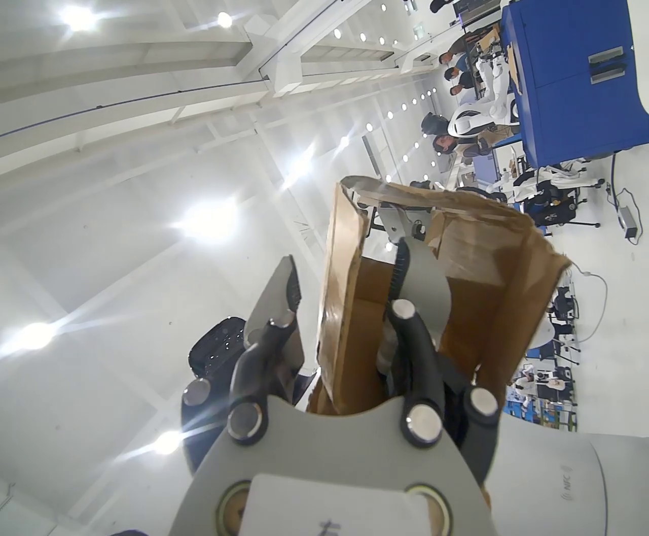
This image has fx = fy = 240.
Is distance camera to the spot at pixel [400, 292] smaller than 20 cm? Yep.
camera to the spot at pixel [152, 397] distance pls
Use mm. 2969 mm.
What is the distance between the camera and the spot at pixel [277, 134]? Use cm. 462.6 cm.
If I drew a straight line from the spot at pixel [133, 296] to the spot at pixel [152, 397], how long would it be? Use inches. 53.1 in.
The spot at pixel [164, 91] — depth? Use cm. 339.0 cm.
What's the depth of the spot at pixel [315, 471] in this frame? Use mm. 50 mm.
